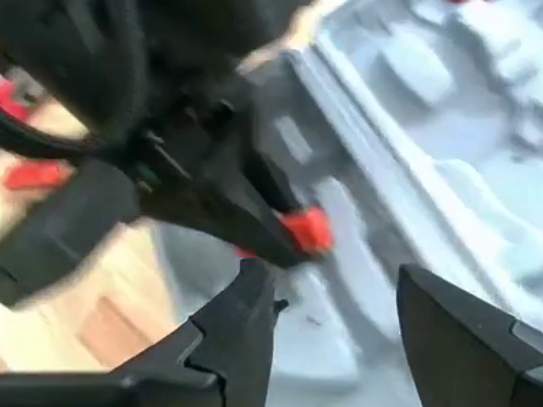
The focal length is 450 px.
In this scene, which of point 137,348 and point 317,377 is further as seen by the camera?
point 137,348

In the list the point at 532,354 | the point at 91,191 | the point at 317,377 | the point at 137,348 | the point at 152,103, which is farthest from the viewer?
the point at 137,348

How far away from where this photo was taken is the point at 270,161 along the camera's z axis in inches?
8.62

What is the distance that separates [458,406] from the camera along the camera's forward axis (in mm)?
73

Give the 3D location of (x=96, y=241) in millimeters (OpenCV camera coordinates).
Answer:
(-51, 11, 134)

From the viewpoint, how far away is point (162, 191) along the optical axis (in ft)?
0.581

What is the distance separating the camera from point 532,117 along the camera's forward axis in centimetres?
20.1

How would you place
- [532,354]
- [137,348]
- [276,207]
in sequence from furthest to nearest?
[137,348], [276,207], [532,354]

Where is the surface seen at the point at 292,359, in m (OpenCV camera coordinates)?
(0.010, 0.071, 0.203)

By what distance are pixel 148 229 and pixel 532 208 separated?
21.1cm

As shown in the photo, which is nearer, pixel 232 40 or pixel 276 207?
pixel 232 40

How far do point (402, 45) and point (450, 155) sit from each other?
76 mm

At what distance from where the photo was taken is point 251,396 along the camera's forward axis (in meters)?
0.076

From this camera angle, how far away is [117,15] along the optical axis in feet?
0.510

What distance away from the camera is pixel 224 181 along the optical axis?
181 mm

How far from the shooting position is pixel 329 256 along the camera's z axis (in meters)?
0.220

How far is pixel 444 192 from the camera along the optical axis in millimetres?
205

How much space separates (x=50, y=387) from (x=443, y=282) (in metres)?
0.077

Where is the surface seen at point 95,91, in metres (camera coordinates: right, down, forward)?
(-0.063, -0.040, 0.165)

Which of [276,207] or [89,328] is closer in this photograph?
[276,207]

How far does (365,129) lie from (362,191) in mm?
35

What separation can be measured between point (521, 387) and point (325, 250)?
16.5 cm

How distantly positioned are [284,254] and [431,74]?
12.3cm
